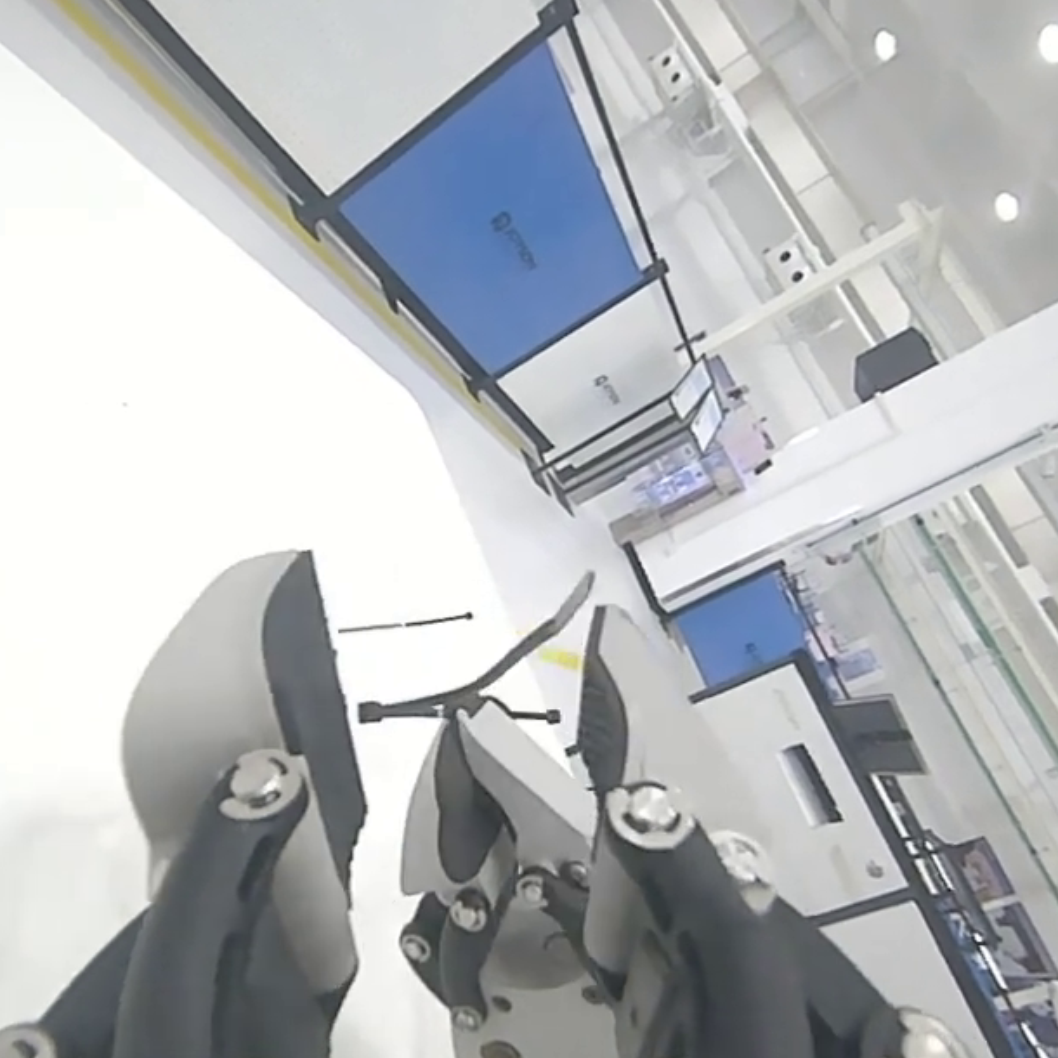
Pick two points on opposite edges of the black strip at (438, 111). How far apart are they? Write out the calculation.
Actual size ≈ 88.8 cm
Edge pixels: (302, 223), (574, 1)
Apparent size = √((574 − 302)² + (223 − 1)²) = 351 px
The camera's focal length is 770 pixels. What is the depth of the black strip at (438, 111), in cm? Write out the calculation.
Depth = focal length × actual size ÷ apparent size = 770 × 88.8 ÷ 351 = 194.8 cm
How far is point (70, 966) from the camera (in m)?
0.223
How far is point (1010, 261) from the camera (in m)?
3.577
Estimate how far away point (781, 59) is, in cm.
418.8
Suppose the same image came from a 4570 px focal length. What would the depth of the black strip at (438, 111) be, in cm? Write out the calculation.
Depth = focal length × actual size ÷ apparent size = 4570 × 88.8 ÷ 351 = 1156.2 cm
